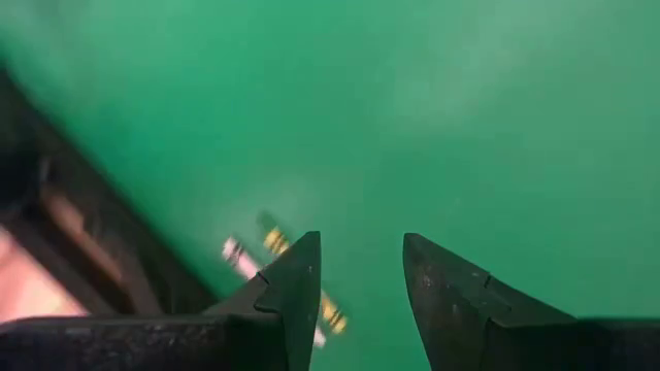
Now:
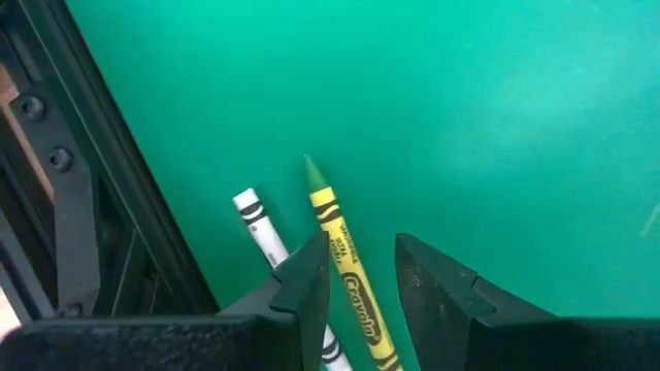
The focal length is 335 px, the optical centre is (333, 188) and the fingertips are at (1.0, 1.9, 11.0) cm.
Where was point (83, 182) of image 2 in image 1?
[133, 263]
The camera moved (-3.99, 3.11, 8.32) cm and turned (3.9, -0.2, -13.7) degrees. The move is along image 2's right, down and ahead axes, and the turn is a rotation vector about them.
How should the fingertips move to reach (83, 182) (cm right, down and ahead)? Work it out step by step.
Match in image 1: (133, 263)
Lens distortion: small
With the camera's turn undone = (133, 263) rotated by (-3.9, 0.2, 13.7) degrees = (117, 237)
Disparity in y = 237 - 182 = 55 px
Pixels from centre = 237 - 188 = 49 px
Depth = (focal length * move down - pixels from centre * move ahead) / disparity = (335 * 3.11 - 49 * 8.32) / 55 = (1041.85 - 407.68) / 55 = 634.17 / 55 = 11.5 cm
Right of the camera = (x - centre x) * depth / focal length = (83 - 333) * 11.5 / 335 = -8.6 cm
Down from the camera = (y - centre y) * depth / focal length = (182 - 188) * 11.5 / 335 = -0.2 cm
Offset = (right, down, depth) - fingertips = (-8.6, -0.2, 11.5) - (1.0, 1.9, 11.0) = (-9.6, -2.1, 0.5) cm
If I closed now, would that point be between the fingertips? no
